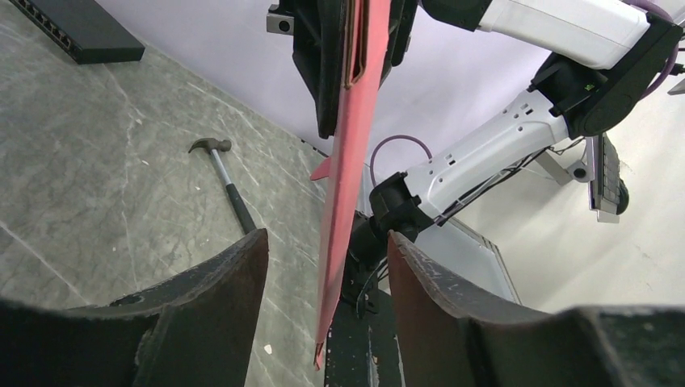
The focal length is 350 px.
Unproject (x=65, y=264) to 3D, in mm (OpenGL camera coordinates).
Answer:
(-239, -60, -298)

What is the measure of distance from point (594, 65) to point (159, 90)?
562 millimetres

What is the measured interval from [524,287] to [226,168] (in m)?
1.29

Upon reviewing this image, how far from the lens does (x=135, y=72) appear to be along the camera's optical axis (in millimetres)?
517

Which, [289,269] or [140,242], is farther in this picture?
[289,269]

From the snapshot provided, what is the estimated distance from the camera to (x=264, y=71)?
66.7 cm

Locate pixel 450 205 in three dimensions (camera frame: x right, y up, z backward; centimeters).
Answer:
(14.5, -1.3, -46.5)

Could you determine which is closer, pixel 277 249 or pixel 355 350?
pixel 355 350

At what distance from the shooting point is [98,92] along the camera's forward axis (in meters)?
0.45

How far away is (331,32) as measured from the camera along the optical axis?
139 mm

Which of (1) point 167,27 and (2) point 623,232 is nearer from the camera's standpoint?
(1) point 167,27

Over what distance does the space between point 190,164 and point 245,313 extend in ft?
1.32

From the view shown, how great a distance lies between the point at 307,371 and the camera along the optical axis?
0.38m

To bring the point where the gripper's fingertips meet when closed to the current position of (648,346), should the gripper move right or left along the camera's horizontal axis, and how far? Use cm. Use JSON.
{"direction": "right", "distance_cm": 3.4}

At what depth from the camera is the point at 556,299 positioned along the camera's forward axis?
1.40 metres

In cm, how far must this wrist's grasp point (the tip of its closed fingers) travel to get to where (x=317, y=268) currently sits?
35.2

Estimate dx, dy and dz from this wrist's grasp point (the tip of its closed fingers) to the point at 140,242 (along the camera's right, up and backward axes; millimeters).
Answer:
(-200, -30, -205)

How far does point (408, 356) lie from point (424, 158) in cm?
72.3

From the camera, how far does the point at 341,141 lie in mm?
136

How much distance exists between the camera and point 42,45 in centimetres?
43.9

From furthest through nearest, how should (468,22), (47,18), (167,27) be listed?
(167,27), (47,18), (468,22)

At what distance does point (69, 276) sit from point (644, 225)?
59.64 inches

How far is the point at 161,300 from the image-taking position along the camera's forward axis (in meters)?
0.07

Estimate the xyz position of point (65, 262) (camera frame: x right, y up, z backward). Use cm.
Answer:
(-23.9, -5.8, -29.9)

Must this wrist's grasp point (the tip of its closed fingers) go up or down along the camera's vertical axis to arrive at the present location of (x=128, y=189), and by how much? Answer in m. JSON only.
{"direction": "up", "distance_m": 0.024}

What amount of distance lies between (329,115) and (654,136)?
1.18 meters

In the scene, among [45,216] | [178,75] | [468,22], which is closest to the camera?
[468,22]
